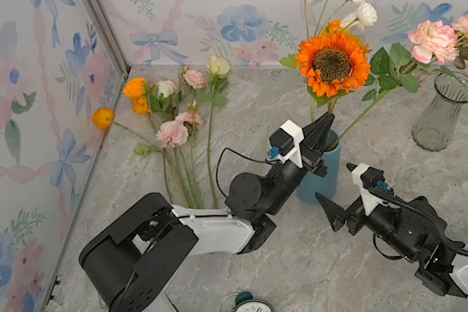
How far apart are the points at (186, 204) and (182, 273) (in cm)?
15.5
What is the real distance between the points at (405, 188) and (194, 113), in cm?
58.6
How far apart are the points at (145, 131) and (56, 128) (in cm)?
22.1
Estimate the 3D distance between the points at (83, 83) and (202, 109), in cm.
32.2
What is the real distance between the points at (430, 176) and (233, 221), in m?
0.59
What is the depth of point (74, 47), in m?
1.00
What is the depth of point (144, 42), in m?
1.19
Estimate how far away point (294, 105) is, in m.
1.15
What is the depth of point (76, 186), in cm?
100.3
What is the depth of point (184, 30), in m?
1.16
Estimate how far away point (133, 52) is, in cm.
123.0
